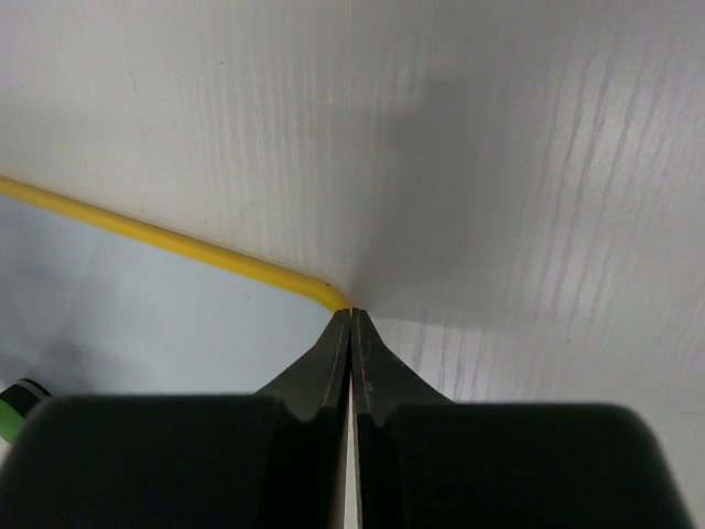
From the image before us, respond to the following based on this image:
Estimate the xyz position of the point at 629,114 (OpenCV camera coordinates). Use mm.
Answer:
(67, -38, 104)

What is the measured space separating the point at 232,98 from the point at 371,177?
0.163 feet

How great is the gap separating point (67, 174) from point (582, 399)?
8.17 inches

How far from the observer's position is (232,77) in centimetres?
12.9

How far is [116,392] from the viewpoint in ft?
0.727

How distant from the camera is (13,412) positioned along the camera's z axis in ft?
0.749

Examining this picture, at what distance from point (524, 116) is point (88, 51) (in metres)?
0.138

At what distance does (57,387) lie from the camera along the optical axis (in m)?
0.237

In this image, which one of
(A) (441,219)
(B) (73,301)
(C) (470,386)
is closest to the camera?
(A) (441,219)

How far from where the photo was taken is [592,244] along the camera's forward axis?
0.121 m

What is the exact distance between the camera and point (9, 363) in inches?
9.45

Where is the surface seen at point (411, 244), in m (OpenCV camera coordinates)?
(0.018, -0.008, 0.138)

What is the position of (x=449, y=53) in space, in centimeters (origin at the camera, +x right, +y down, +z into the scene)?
(2.5, -5.6, 11.0)

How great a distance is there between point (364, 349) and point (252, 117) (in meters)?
0.080

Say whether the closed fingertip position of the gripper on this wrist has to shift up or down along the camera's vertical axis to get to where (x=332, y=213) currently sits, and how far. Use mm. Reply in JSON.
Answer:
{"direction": "up", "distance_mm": 36}

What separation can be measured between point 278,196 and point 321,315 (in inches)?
1.85

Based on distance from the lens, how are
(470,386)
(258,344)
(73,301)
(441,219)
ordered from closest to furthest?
1. (441,219)
2. (470,386)
3. (258,344)
4. (73,301)

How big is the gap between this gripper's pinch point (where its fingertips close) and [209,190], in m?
0.067

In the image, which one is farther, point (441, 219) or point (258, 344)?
point (258, 344)

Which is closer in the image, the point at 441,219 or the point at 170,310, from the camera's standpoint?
the point at 441,219

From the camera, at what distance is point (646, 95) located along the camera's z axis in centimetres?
10.1

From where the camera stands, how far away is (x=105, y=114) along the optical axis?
0.148m

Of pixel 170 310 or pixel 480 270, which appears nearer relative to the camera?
pixel 480 270

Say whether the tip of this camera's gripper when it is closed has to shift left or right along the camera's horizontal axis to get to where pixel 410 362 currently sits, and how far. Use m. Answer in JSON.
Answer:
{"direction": "right", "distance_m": 0.022}

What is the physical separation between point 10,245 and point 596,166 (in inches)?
9.29

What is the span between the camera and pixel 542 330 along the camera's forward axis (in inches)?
5.44

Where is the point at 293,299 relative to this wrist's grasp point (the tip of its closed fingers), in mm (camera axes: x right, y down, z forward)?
(-21, -7, 12)
